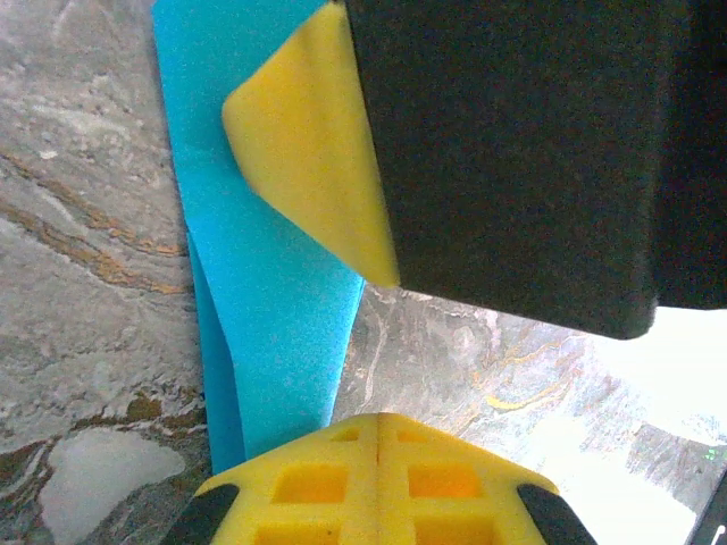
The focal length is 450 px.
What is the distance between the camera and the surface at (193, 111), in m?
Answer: 0.076 metres
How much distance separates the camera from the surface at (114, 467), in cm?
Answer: 7.6 centimetres
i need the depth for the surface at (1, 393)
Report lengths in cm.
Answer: 6.6 centimetres
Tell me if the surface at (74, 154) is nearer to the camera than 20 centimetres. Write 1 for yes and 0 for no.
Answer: 1
